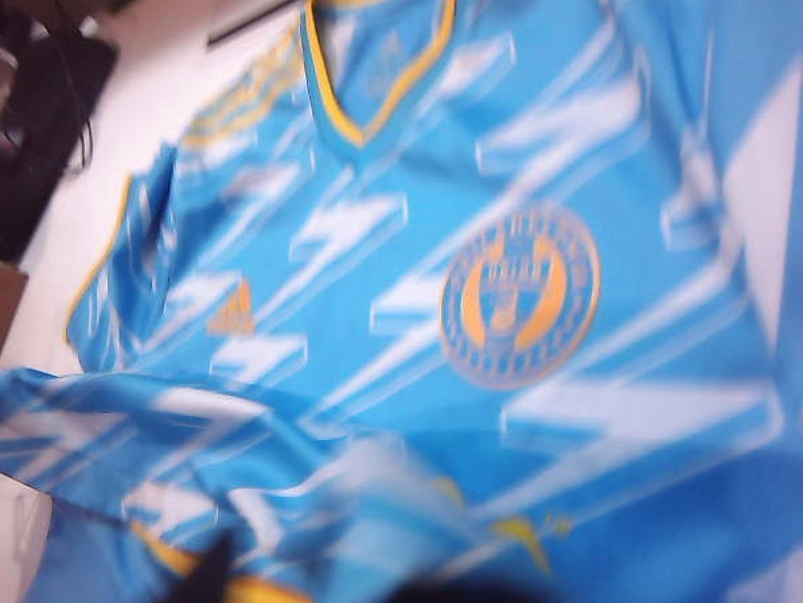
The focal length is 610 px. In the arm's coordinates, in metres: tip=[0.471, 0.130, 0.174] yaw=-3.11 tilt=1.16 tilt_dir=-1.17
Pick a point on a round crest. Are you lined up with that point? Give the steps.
Round crest: pixel (519, 298)
Where the gripper would land, going straight down: (633, 588)
Error right in the image ≈ -0.024 m
Error up in the image ≈ 0.104 m
Image right, in the arm's axes = (cos(yaw), sin(yaw)) = (cos(-3.11), sin(-3.11)) = (-1.000, -0.032)
Image up, in the arm's axes = (-sin(yaw), cos(yaw)) = (0.032, -1.000)
Move = error right × image right + error up × image up = -0.024 × (-1.000, -0.032) + 0.104 × (0.032, -1.000) = (0.027, -0.103) m
Target = tip + move = (0.471, 0.130) + (0.027, -0.103) = (0.498, 0.027) m
Length of the move = √(0.027² + (-0.103)²) = 0.106 m
Lined up (within 0.02 m)? 0.106 ≥ 0.02, so no
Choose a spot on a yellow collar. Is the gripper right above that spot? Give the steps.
Yellow collar: pixel (373, 78)
Where the gripper would land, going straight down: (633, 588)
Error right in the image ≈ -0.101 m
Error up in the image ≈ 0.271 m
Image right, in the arm's axes = (cos(yaw), sin(yaw)) = (cos(-3.11), sin(-3.11)) = (-1.000, -0.032)
Image up, in the arm's axes = (-sin(yaw), cos(yaw)) = (0.032, -1.000)
Move = error right × image right + error up × image up = -0.101 × (-1.000, -0.032) + 0.271 × (0.032, -1.000) = (0.110, -0.268) m
Target = tip + move = (0.471, 0.130) + (0.110, -0.268) = (0.581, -0.138) m
Length of the move = √(0.110² + (-0.268)²) = 0.290 m
Lined up (within 0.02 m)? 0.290 ≥ 0.02, so no
